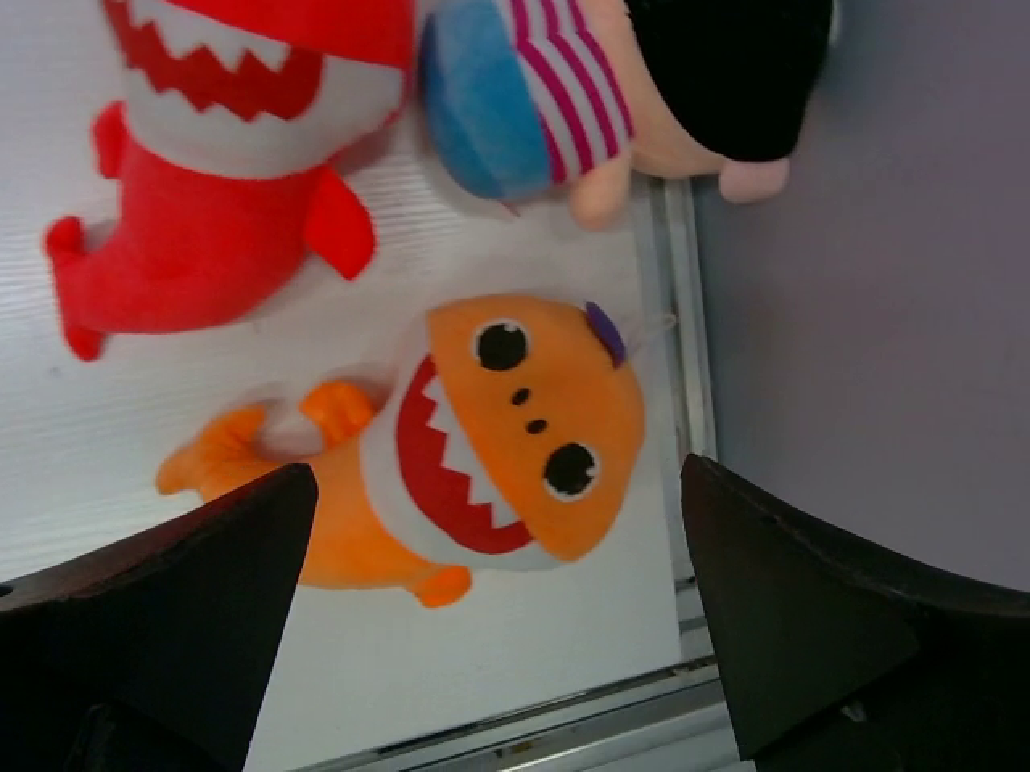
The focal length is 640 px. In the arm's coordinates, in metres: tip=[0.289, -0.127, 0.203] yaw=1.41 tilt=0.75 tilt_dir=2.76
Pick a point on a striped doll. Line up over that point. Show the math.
Striped doll: at (527, 113)
Spot straight below the gripper: (457, 407)
Gap right in the image: about 0.030 m
Gap up in the image: about 0.109 m
Image right, in the arm's axes = (cos(yaw), sin(yaw)) = (cos(1.41), sin(1.41)) = (0.160, 0.987)
Image up, in the arm's axes = (-sin(yaw), cos(yaw)) = (-0.987, 0.160)
Move = gap right * image right + gap up * image up = 0.030 * (0.160, 0.987) + 0.109 * (-0.987, 0.160) = (-0.103, 0.047) m
Target = tip + move = (0.289, -0.127) + (-0.103, 0.047) = (0.186, -0.080) m
Length of the move = sqrt((-0.103)^2 + 0.047^2) = 0.113 m
Lined up before moving (within 0.02 m)? 0.113 >= 0.02, so no
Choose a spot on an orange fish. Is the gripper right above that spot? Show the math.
Orange fish: at (494, 462)
Spot straight below the gripper: (457, 407)
Gap right in the image: about 0.012 m
Gap up in the image: about -0.019 m
Image right, in the arm's axes = (cos(yaw), sin(yaw)) = (cos(1.41), sin(1.41)) = (0.160, 0.987)
Image up, in the arm's axes = (-sin(yaw), cos(yaw)) = (-0.987, 0.160)
Move = gap right * image right + gap up * image up = 0.012 * (0.160, 0.987) + (-0.019) * (-0.987, 0.160) = (0.021, 0.009) m
Target = tip + move = (0.289, -0.127) + (0.021, 0.009) = (0.310, -0.118) m
Length of the move = sqrt(0.021^2 + 0.009^2) = 0.023 m
Lined up (within 0.02 m)? 0.023 >= 0.02, so no
